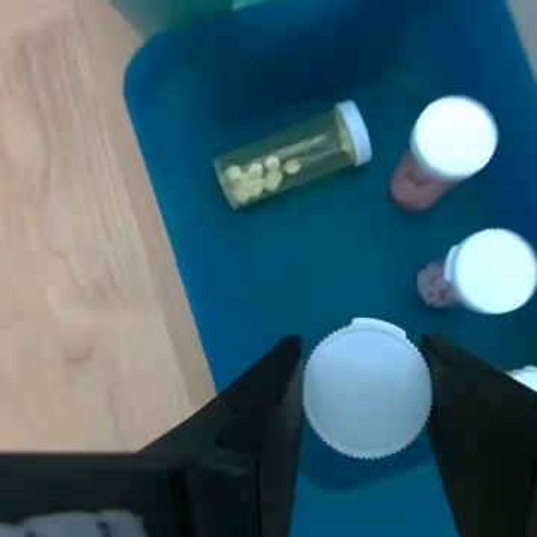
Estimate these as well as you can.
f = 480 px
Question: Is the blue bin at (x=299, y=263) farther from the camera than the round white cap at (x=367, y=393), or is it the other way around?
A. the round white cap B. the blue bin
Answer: B

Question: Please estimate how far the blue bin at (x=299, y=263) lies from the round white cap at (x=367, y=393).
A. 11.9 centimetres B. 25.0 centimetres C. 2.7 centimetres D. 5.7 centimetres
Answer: A

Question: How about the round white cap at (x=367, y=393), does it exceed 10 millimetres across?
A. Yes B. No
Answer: A

